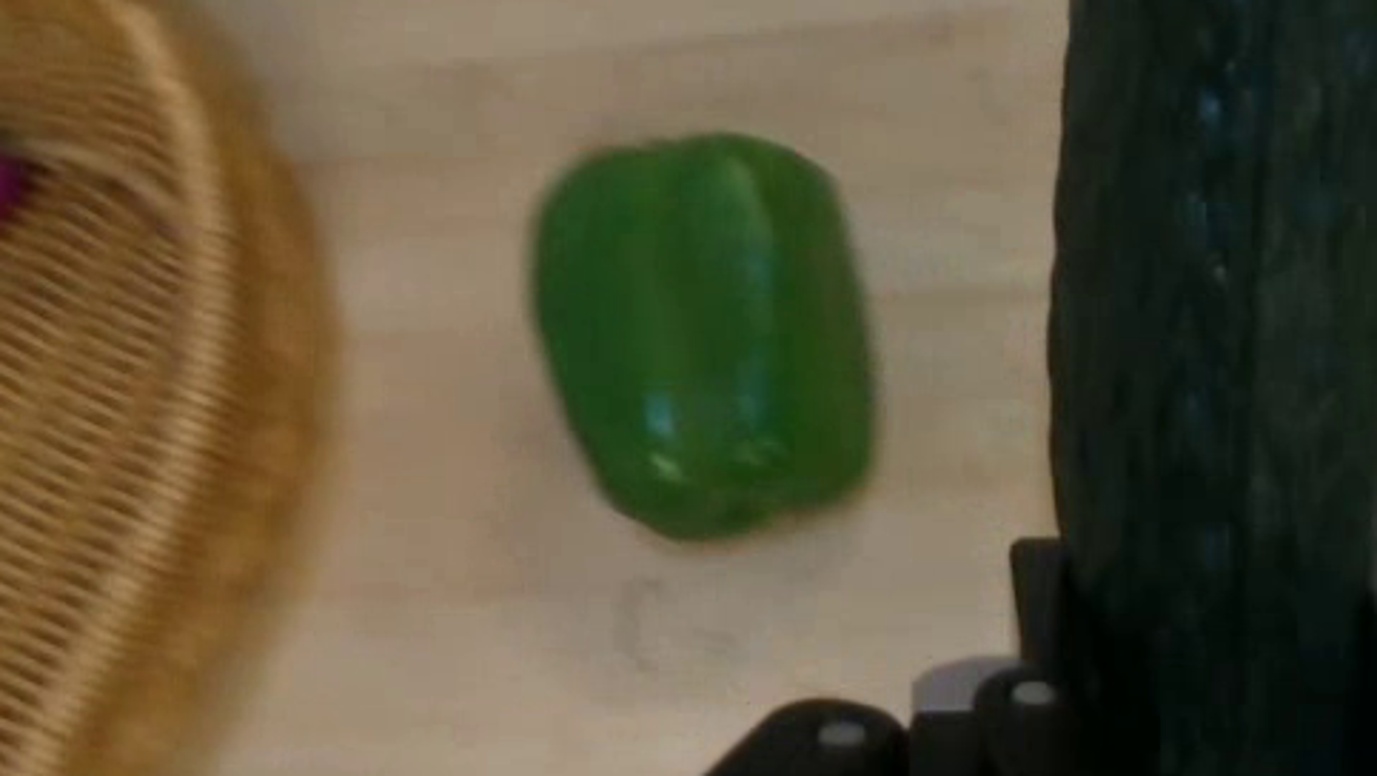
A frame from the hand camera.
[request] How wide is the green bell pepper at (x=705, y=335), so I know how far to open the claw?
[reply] 2.9 in.
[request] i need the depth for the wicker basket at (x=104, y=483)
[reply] 17.3 in.
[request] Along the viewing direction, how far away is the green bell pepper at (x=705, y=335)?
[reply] 14.3 in.
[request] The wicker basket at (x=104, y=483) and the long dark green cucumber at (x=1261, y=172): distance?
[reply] 15.0 in.
